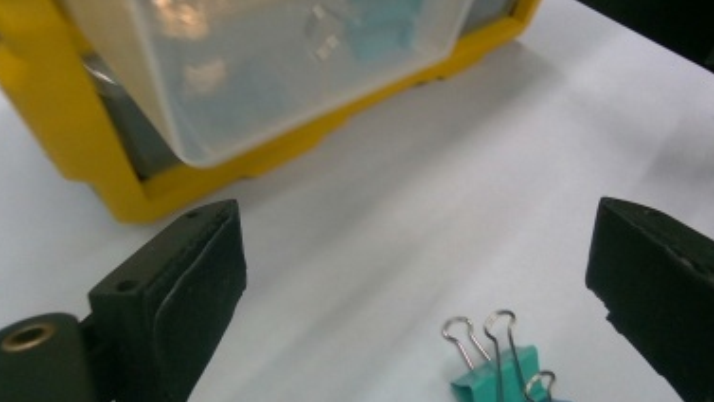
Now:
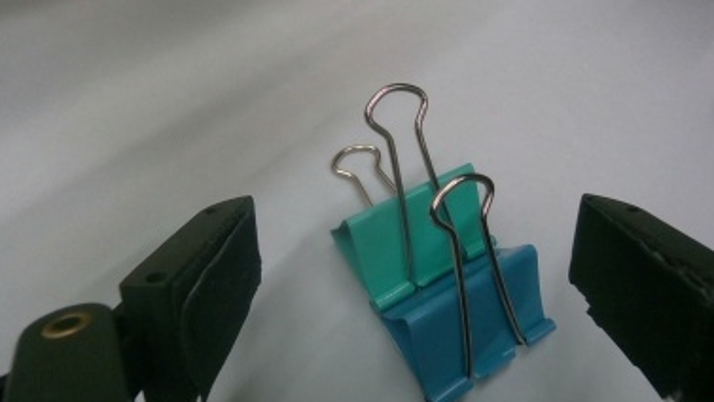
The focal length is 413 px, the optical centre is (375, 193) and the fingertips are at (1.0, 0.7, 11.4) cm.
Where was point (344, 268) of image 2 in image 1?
out of view
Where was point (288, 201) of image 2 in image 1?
[419, 357]
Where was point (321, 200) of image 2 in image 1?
[438, 357]
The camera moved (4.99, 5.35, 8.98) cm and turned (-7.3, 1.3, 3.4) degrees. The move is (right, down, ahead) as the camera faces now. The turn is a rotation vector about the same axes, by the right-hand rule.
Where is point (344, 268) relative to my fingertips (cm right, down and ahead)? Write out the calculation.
In image 1: out of view, so can't triangulate
Estimated depth ≈ 12.3 cm
Right of the camera = (x − centre x) × depth / focal length = (344 − 375) × 12.3 / 413 = -0.9 cm
Down from the camera = (y − centre y) × depth / focal length = (268 − 193) × 12.3 / 413 = 2.2 cm
Offset = (right, down, depth) − fingertips = (-0.9, 2.2, 12.3) − (1.0, 0.7, 11.4) = (-1.9, 1.5, 0.9) cm
Between the fingers? maybe
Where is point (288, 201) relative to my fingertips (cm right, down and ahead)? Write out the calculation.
In image 1: (419, 357)
Lens distortion: small
Corrected for the turn = (419, 357) rotated by (7.3, -1.3, -3.4) degrees = (416, 296)
Disparity in x = 416 − 288 = 128 px
Pixels from centre = 416 − 375 = 41 px
Depth = (focal length × move right − pixels from centre × move ahead) / disparity = (413 × 4.99 − 41 × 8.98) / 128 = (2060.87 − 368.18) / 128 = 1692.69 / 128 = 13.2 cm
Right of the camera = (x − centre x) × depth / focal length = (288 − 375) × 13.2 / 413 = -2.8 cm
Down from the camera = (y − centre y) × depth / focal length = (201 − 193) × 13.2 / 413 = 0.3 cm
Offset = (right, down, depth) − fingertips = (-2.8, 0.3, 13.2) − (1.0, 0.7, 11.4) = (-3.8, -0.4, 1.8) cm
Between the fingers? no
